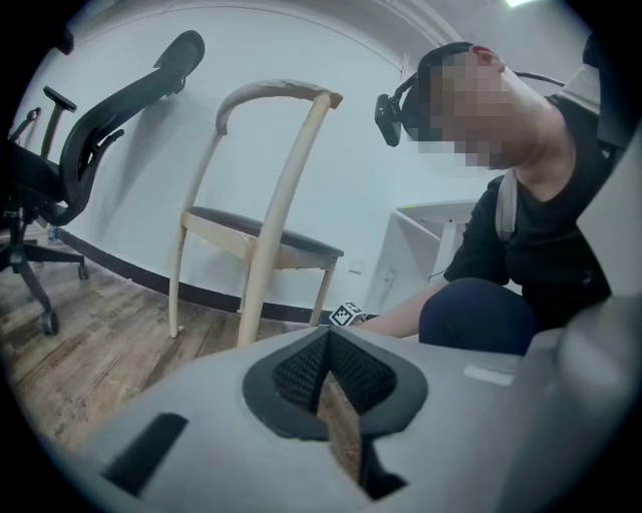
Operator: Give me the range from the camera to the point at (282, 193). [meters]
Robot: 0.197
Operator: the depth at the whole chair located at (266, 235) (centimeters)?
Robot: 20.0
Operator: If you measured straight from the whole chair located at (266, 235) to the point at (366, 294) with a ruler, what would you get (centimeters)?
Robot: 80.0
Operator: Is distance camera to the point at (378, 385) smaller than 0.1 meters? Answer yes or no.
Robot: yes
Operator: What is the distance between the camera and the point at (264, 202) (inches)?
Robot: 24.6
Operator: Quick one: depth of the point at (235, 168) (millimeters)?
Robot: 558
